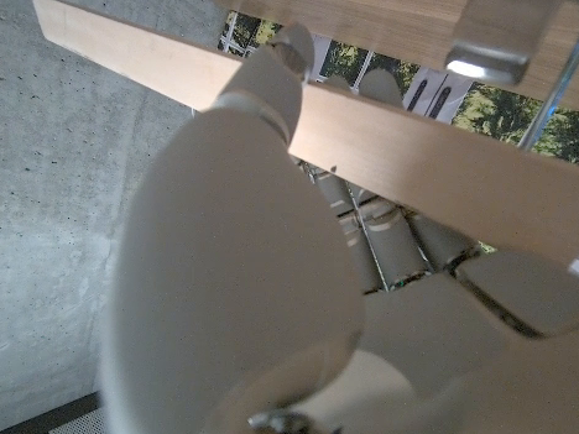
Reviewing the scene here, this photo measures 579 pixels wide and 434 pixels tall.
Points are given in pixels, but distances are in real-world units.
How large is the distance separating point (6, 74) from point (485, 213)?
98.7 cm

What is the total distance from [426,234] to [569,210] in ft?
0.133

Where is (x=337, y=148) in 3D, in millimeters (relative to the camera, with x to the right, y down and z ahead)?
(20, -25, 111)

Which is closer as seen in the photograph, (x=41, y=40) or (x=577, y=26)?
(x=577, y=26)

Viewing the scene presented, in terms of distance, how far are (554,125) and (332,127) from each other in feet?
1.549

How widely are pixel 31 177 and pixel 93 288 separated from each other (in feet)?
1.415

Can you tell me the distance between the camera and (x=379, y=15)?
0.411 meters

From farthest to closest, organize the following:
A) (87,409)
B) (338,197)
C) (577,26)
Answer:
(87,409) > (577,26) > (338,197)

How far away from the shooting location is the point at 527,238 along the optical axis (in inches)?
3.07

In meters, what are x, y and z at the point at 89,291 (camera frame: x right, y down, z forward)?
(-0.718, 0.250, 1.082)

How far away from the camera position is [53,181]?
0.860 meters

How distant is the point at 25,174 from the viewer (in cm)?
81.5

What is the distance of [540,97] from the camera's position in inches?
14.69

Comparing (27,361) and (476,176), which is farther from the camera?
(27,361)

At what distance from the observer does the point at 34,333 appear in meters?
1.027

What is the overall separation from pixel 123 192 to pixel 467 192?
109.6cm

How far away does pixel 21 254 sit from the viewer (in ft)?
2.936

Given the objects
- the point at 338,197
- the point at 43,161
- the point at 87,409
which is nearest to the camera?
the point at 338,197

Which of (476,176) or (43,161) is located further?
(43,161)

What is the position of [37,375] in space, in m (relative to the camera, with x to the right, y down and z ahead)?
(-0.916, 0.538, 1.108)

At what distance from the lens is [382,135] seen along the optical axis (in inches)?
3.83

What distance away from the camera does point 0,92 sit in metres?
0.718

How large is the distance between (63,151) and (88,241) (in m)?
0.292
